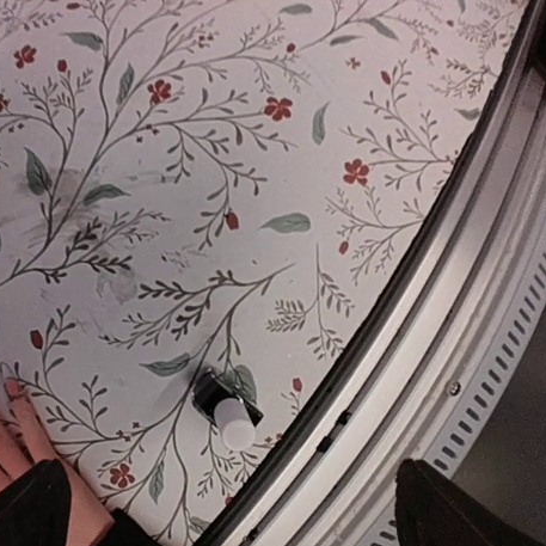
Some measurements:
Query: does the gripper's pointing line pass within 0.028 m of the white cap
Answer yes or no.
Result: no
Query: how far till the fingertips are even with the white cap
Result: about 0.073 m
